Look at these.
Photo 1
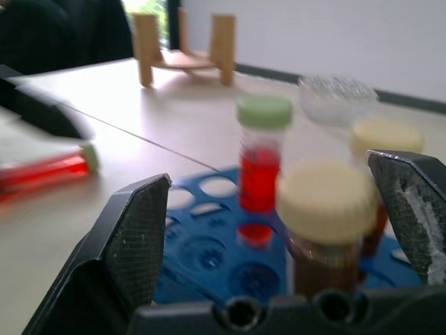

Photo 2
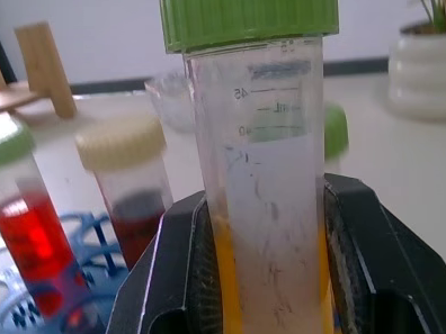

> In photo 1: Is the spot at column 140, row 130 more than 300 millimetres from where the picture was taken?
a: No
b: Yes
b
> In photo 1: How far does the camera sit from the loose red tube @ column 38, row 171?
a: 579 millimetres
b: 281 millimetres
b
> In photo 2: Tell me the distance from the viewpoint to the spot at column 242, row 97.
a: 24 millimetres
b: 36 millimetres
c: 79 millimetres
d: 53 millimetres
c
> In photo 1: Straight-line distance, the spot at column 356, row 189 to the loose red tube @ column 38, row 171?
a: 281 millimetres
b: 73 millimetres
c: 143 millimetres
a
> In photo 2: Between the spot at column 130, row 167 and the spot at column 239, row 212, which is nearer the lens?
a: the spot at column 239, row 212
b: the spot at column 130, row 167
a
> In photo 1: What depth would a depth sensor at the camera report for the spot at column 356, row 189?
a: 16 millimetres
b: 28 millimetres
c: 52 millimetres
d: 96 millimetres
d
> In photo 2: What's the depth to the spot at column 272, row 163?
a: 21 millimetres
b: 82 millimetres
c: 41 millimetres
b
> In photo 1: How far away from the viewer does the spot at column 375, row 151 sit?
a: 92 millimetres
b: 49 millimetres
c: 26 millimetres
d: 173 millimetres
a
